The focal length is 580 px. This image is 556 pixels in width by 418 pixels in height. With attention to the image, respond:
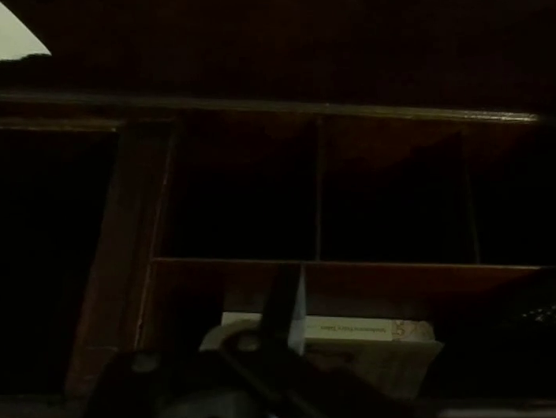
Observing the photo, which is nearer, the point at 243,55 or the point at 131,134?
the point at 243,55

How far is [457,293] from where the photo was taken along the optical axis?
45.3 centimetres

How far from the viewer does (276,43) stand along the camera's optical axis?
1.370ft

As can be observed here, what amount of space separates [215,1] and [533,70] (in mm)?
238

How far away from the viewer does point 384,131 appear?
48.6 cm

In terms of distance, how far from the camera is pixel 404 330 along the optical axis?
500mm

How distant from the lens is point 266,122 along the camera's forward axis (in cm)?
48.6

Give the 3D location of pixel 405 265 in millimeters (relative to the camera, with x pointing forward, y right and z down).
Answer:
(419, 94, 42)

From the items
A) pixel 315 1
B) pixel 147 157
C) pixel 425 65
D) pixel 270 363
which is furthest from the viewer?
pixel 147 157

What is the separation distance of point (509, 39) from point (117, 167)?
1.016ft

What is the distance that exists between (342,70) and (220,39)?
3.64 inches

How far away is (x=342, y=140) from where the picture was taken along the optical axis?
0.501 meters

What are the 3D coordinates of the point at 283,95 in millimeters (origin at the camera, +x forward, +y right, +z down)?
(467, 5, -91)

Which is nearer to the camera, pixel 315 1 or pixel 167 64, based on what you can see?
pixel 315 1

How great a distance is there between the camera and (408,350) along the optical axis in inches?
19.77

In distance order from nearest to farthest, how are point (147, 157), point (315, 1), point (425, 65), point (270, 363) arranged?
point (270, 363)
point (315, 1)
point (425, 65)
point (147, 157)

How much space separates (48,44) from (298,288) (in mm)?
366

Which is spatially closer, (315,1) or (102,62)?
(315,1)

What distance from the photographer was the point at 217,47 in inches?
16.77

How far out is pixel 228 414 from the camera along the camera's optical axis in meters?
0.116

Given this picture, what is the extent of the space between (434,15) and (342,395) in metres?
0.344

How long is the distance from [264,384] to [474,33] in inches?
14.00

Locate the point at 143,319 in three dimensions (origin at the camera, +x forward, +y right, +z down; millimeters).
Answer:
(405, -89, 74)
